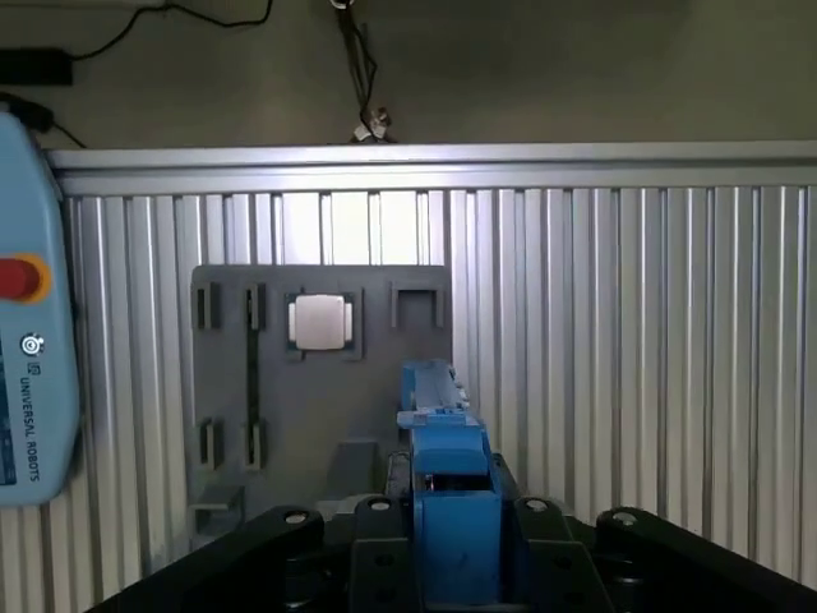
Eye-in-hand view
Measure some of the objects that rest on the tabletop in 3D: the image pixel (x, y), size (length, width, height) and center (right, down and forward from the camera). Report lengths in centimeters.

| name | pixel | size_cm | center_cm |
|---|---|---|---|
| gray plastic board | [272, 415] | [20.9, 20.3, 3.1] | [-7.1, 6.9, 39.4] |

